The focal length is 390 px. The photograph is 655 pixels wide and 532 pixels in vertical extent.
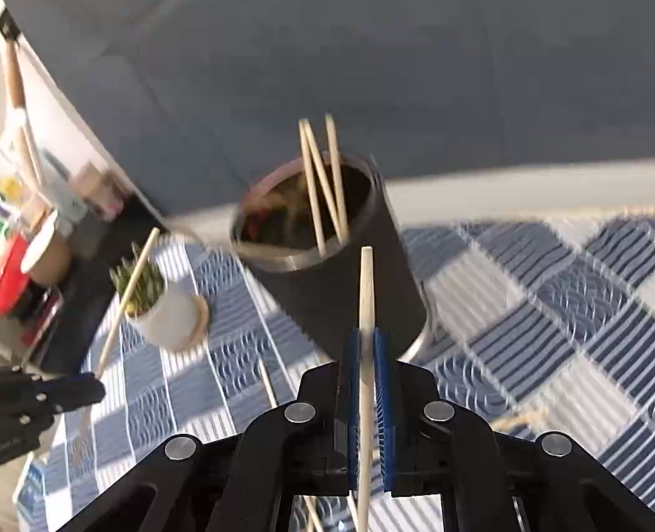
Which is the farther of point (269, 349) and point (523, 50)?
point (269, 349)

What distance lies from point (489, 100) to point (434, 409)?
339 mm

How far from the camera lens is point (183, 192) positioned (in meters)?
0.58

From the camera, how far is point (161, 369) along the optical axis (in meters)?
0.43

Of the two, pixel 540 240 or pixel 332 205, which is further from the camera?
pixel 540 240

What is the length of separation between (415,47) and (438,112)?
3.02 inches

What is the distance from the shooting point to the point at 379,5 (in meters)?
0.28

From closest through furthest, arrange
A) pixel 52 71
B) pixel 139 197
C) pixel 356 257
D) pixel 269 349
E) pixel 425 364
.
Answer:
1. pixel 356 257
2. pixel 425 364
3. pixel 269 349
4. pixel 52 71
5. pixel 139 197

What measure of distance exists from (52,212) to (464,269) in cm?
77.1

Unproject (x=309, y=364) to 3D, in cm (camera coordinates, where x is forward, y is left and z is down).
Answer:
(35.6, 1.8, 9.3)

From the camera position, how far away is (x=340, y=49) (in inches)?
12.69

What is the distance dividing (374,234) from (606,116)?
0.29 meters

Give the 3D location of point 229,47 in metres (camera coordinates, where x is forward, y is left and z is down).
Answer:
(0.346, 0.107, -0.224)

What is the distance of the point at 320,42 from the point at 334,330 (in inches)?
10.31

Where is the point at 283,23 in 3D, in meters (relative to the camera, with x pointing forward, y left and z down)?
(0.312, 0.046, -0.229)

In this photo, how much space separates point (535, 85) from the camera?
0.967 ft

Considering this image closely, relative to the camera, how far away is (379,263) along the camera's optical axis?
0.24 m

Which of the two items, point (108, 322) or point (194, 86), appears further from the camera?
point (108, 322)

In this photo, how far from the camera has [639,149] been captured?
301 millimetres

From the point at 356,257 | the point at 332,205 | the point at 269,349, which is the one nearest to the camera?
the point at 356,257

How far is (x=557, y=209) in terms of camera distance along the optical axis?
34.4 cm

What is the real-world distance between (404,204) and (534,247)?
179 millimetres

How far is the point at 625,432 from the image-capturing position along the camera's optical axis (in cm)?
20.0
